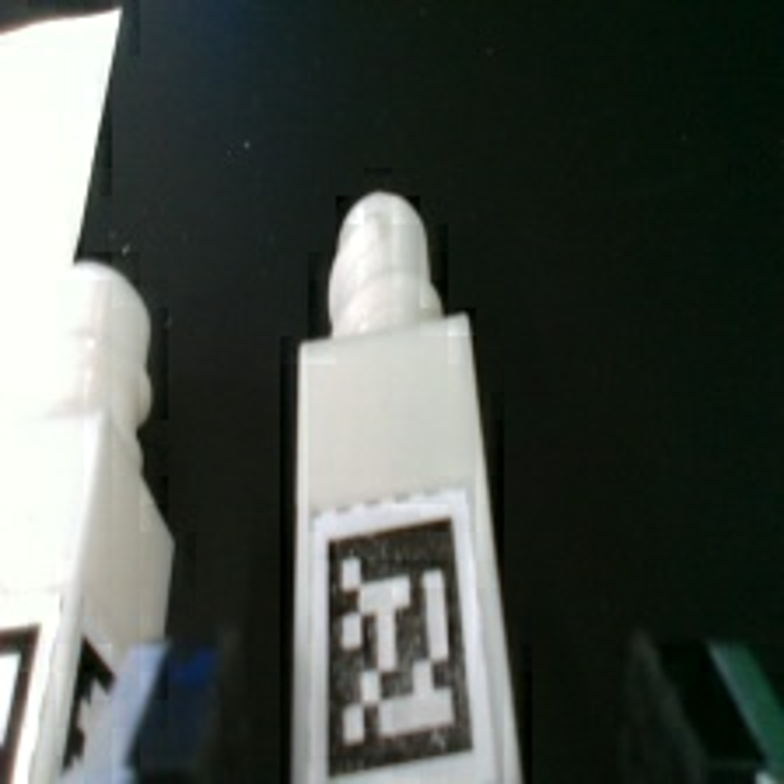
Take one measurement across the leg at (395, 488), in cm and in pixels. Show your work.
True size ≈ 2.9 cm
Edge pixels: (299, 488), (484, 488)
Size in pixels = 484 - 299 = 185 px
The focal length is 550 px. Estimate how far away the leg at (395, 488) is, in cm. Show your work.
Distance = focal length × true size / size in pixels = 550 × 2.9 / 185 = 8.6 cm
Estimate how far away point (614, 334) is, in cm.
13.0
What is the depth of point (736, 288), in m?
0.133
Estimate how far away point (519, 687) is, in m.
0.104
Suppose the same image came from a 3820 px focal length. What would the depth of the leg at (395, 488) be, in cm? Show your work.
Distance = focal length × true size / size in pixels = 3820 × 2.9 / 185 = 59.9 cm
